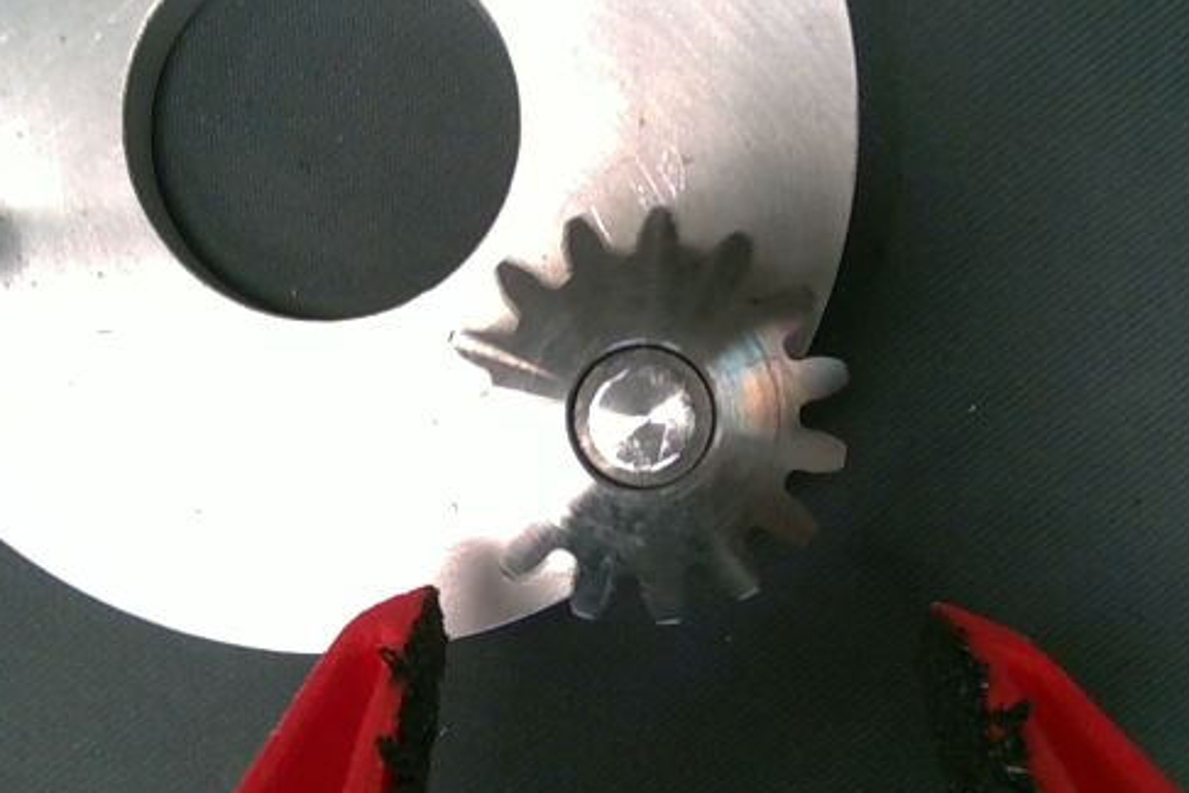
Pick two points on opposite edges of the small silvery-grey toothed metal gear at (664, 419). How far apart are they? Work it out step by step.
True size ≈ 3.4 cm
Endpoints: (629, 252), (699, 580)
Apparent size = √((699 - 629)² + (580 - 252)²) = 335 px
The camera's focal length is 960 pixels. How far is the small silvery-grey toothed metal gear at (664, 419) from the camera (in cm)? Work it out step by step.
Depth = focal length · true size / apparent size = 960 · 3.4 / 335 = 9.7 cm
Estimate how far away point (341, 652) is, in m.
0.079
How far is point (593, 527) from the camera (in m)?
0.096
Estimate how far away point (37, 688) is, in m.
0.129
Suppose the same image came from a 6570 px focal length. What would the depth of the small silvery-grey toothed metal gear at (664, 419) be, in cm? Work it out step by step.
Depth = focal length · true size / apparent size = 6570 · 3.4 / 335 = 66.7 cm
